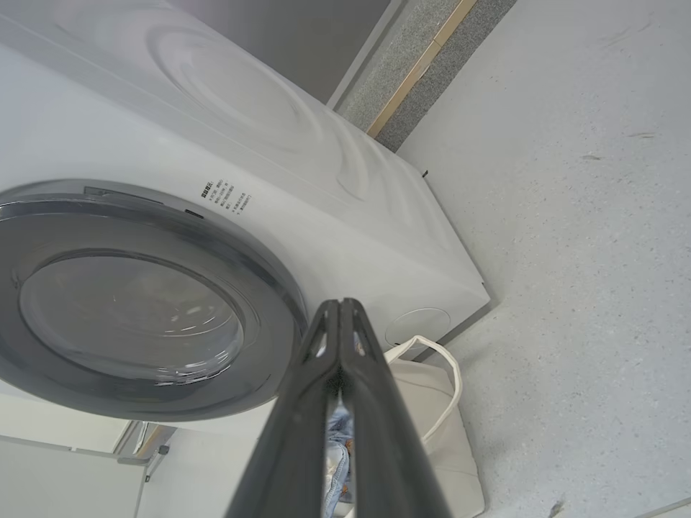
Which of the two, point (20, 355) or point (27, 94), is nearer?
point (27, 94)

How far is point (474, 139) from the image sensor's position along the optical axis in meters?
0.812

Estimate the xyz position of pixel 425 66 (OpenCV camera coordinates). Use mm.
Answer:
(210, -511, 936)

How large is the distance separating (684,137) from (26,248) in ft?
2.705

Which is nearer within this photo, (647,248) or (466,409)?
(647,248)

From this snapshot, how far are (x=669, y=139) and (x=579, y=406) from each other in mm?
377

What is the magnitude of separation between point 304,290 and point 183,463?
1.664 metres

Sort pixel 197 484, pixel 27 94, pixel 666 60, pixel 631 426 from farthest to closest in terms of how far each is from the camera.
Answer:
pixel 197 484
pixel 666 60
pixel 631 426
pixel 27 94

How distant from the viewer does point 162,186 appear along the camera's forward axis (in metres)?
0.375

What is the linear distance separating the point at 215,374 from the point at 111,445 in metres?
2.154

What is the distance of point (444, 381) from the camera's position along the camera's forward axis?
0.562 metres

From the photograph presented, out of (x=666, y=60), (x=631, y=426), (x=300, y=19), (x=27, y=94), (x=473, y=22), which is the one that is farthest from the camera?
(x=300, y=19)

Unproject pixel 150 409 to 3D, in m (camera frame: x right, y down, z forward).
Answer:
(-0.344, 0.265, 0.614)

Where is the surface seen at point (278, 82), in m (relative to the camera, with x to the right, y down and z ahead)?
(-0.125, -0.329, 0.656)

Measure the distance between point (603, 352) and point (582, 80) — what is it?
0.484m

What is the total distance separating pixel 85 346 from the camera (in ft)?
1.833

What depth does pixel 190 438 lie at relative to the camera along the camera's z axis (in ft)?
5.707

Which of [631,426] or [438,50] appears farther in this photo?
[438,50]

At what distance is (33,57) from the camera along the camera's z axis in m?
0.286

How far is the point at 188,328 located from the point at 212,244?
0.257 meters

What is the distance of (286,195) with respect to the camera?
15.68 inches

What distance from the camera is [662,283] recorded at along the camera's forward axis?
415mm

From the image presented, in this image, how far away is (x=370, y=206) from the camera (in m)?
0.511
